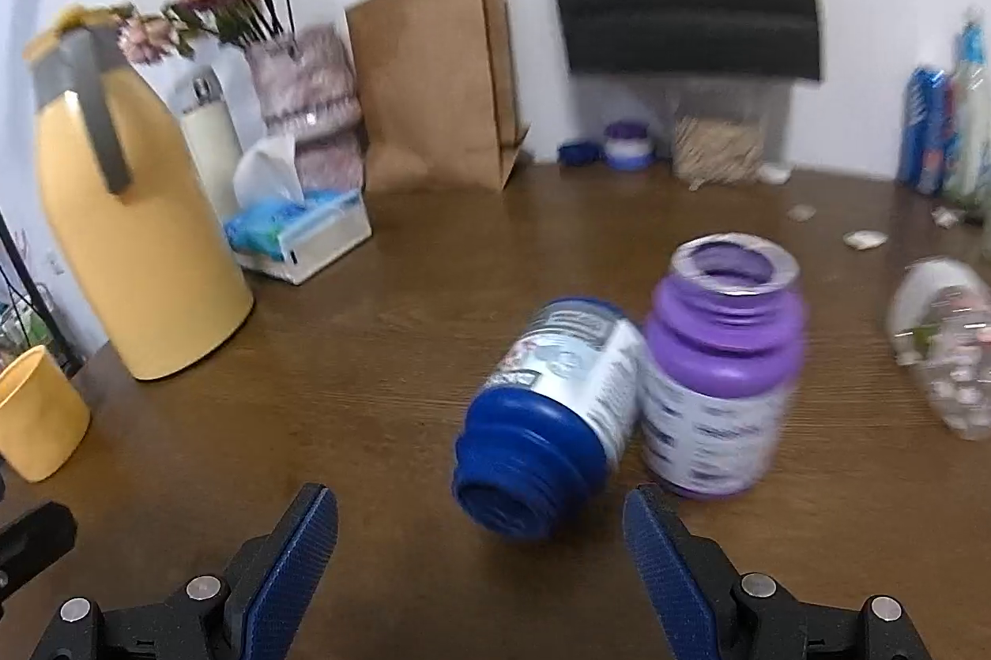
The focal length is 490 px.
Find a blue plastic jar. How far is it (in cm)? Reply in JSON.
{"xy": [552, 420], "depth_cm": 16.6}
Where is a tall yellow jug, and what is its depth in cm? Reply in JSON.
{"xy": [130, 216], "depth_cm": 27.3}
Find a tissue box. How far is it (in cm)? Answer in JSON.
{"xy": [319, 234], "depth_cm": 42.4}
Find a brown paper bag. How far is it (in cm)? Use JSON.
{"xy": [433, 56], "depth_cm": 46.7}
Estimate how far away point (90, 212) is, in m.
0.252
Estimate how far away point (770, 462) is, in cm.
19.5
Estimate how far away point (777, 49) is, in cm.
30.8
